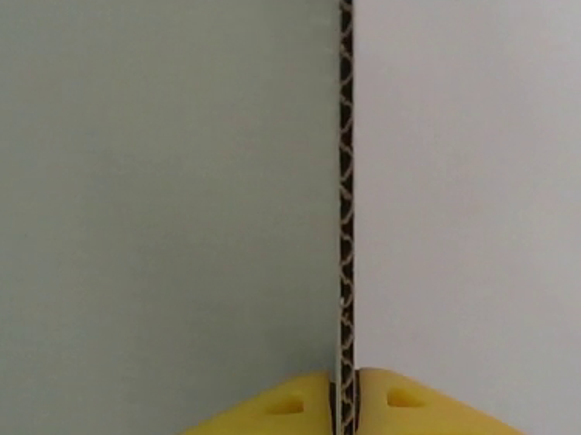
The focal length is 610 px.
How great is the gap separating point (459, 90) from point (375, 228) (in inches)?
2.40

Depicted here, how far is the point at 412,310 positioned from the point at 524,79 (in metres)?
0.097

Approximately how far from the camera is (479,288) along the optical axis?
204 millimetres

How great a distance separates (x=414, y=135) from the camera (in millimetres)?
207

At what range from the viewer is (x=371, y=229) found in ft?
0.653

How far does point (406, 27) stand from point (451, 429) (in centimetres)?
17.0

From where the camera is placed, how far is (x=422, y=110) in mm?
209

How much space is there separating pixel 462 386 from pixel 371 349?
3.4cm

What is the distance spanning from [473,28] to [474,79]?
0.020 metres

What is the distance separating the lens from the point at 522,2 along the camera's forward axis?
224 millimetres

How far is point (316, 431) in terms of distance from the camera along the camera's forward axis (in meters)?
0.075

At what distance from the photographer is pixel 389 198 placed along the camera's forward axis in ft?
0.663

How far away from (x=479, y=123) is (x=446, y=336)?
77 millimetres

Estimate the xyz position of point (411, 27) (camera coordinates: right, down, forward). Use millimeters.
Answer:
(44, -69, 213)

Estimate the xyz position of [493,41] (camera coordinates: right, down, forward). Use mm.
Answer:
(76, -66, 219)

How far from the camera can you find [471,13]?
0.219 m

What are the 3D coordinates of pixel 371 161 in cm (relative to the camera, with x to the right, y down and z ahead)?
(2.7, -1.9, 20.3)

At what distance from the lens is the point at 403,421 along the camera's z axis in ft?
0.248
